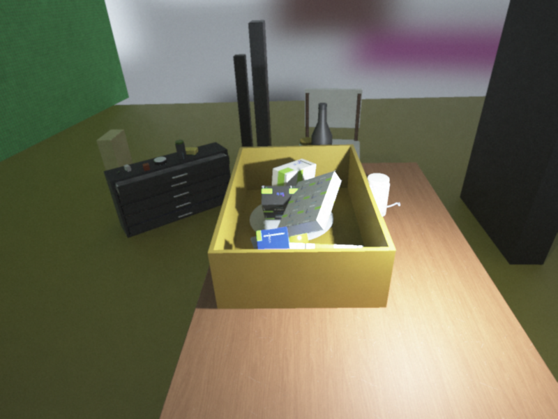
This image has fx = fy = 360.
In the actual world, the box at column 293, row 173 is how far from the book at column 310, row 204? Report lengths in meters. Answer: 0.21 m.
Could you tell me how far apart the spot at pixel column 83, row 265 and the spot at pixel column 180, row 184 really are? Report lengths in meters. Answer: 0.83 m.
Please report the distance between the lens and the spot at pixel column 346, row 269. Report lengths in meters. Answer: 0.80 m.
